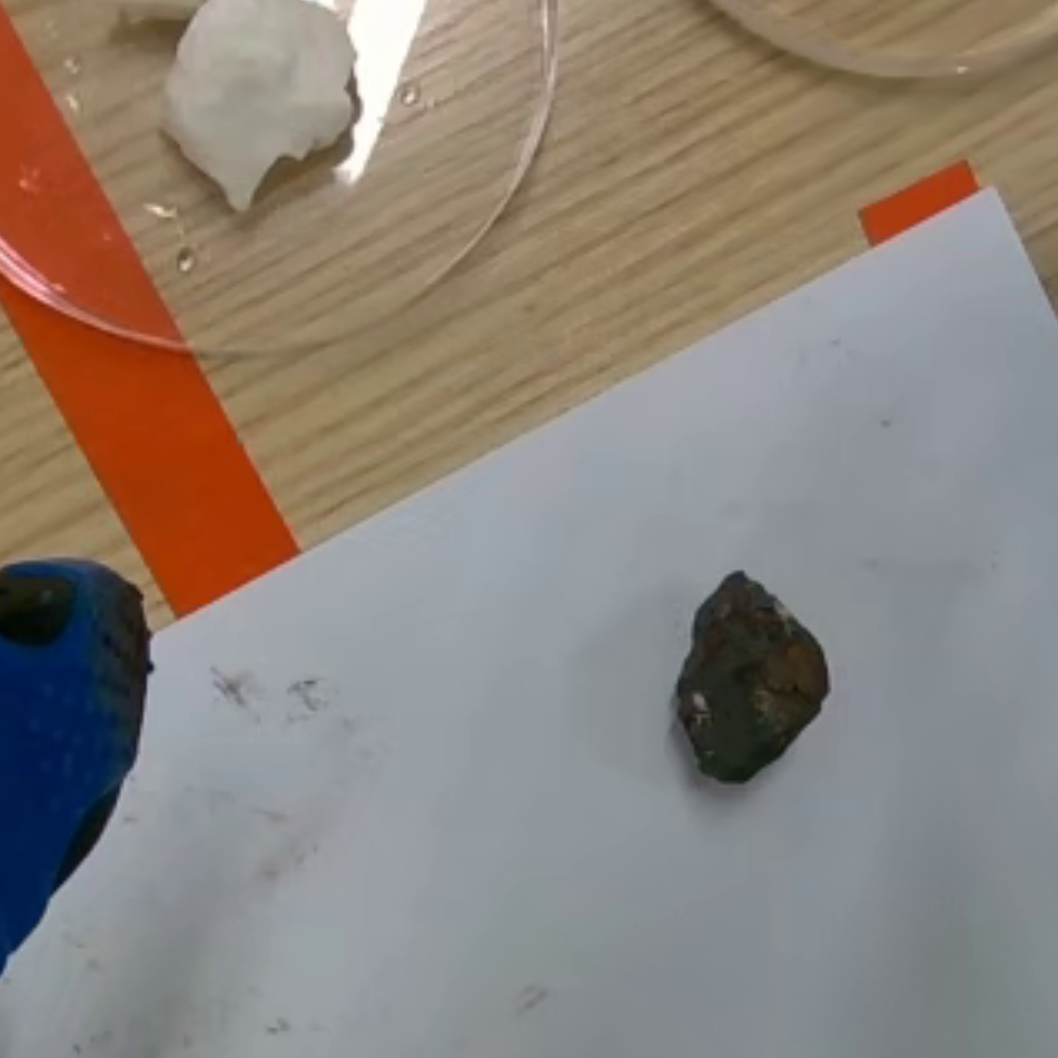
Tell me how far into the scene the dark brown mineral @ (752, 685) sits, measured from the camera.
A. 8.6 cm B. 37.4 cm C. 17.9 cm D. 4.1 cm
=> C.
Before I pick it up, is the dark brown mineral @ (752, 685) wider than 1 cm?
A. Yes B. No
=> A.
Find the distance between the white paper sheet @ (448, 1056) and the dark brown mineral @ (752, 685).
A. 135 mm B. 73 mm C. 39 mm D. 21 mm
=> B.
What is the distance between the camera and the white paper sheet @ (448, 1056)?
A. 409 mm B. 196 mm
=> B.
